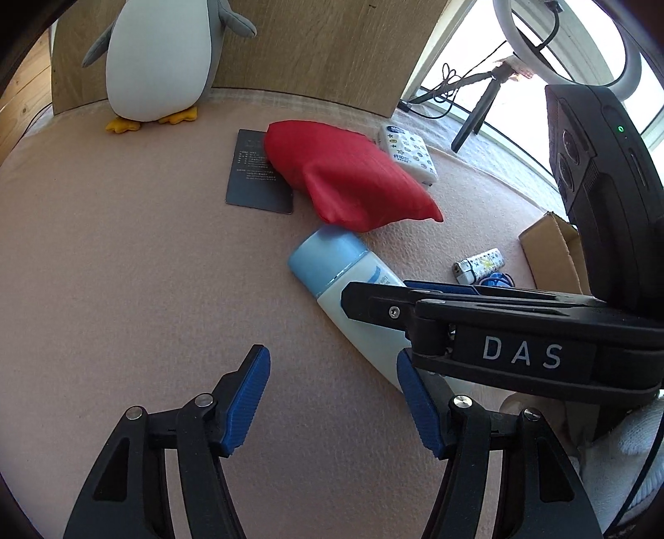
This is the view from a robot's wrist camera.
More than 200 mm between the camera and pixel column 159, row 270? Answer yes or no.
No
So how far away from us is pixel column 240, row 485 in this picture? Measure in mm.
That's 95 mm.
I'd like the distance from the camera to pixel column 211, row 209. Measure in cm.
Approximately 15.4 cm.
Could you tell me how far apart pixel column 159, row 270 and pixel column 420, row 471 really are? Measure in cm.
They're about 20.6 cm apart.
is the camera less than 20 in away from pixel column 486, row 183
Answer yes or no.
Yes
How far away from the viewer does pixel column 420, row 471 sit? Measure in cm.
About 12.4 cm.
